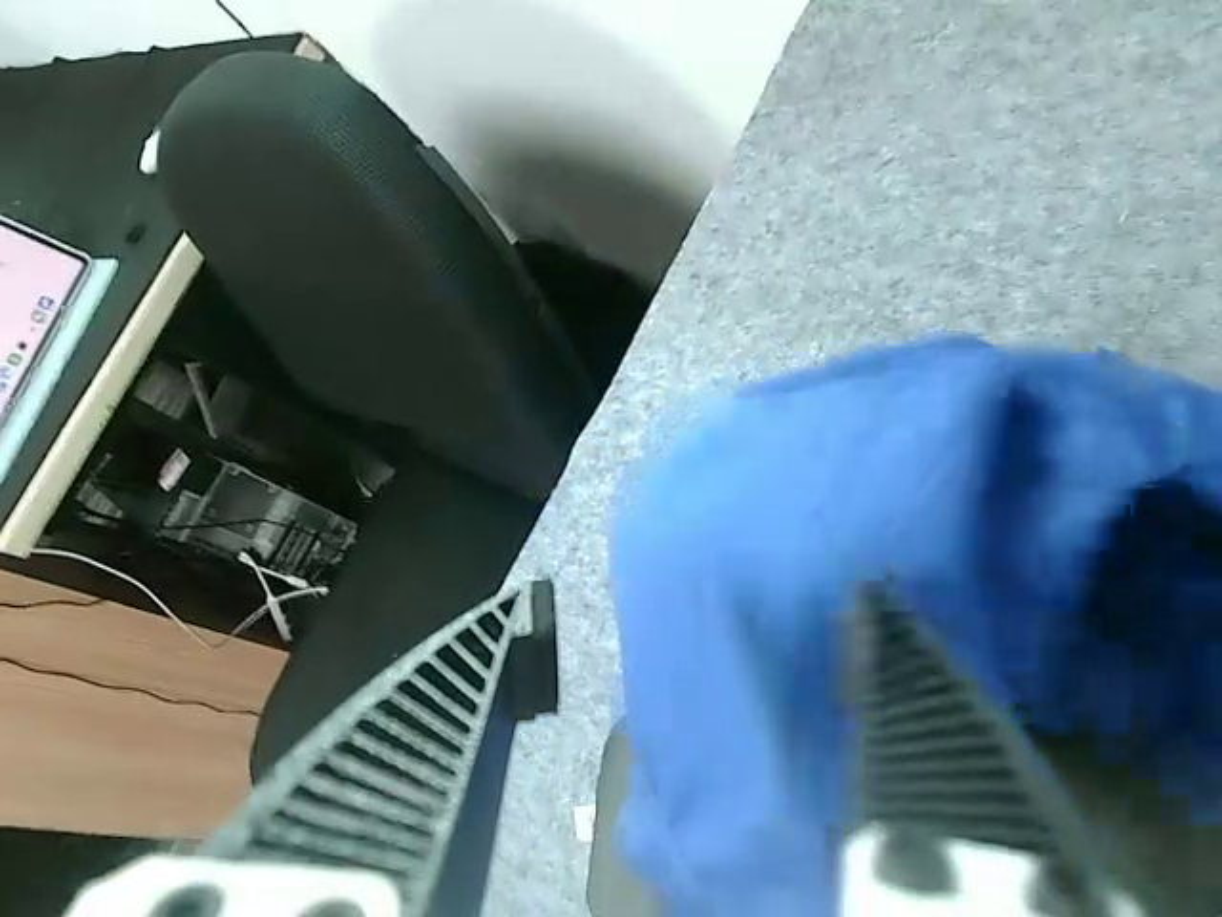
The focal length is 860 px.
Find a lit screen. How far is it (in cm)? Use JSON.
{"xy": [29, 287], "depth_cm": 89.4}
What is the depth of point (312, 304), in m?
0.72
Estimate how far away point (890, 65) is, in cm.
47.4
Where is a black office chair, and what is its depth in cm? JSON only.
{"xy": [365, 308], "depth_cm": 67.6}
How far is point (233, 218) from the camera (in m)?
0.69
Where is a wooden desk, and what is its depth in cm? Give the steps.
Location: (115, 717)
Endpoints: (81, 831), (143, 614)
Size in the image = sqrt((143 - 81)**2 + (831 - 614)**2) = 226 px
True size ~ 28.1 cm
Depth = focal length * true size / size in the image = 860 * 28.1 / 226 = 106.9 cm
